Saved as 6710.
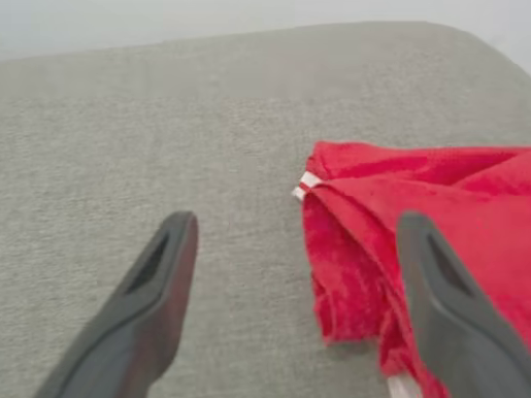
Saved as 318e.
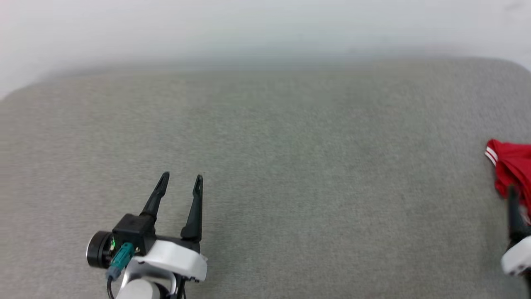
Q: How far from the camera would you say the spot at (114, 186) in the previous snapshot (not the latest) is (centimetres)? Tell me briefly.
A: About 25.5 cm.
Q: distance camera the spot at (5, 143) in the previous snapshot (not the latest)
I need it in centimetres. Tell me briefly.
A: About 28.9 cm.
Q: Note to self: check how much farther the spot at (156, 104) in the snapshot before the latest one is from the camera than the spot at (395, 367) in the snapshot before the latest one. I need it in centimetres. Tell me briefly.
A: 15.4 cm.
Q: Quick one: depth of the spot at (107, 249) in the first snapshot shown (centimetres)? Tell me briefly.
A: About 22.4 cm from the camera.
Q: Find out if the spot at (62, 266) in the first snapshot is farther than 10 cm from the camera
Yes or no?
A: yes
